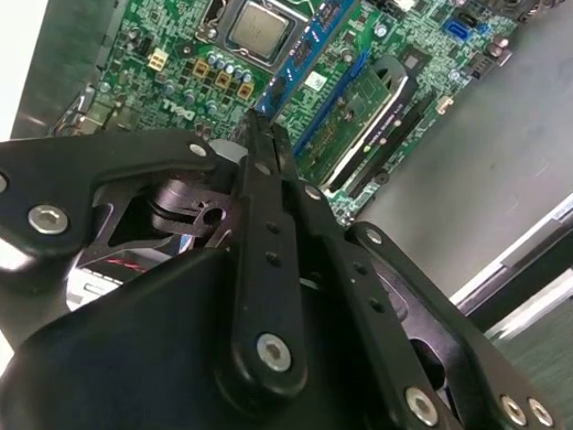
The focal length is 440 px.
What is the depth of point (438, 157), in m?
0.325
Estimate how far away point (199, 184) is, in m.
0.119
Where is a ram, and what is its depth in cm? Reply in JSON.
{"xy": [324, 18], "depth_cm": 17.5}
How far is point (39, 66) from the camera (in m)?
0.193
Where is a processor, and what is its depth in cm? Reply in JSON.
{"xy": [263, 23], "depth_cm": 30.0}
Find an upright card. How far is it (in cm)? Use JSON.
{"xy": [368, 118], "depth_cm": 26.4}
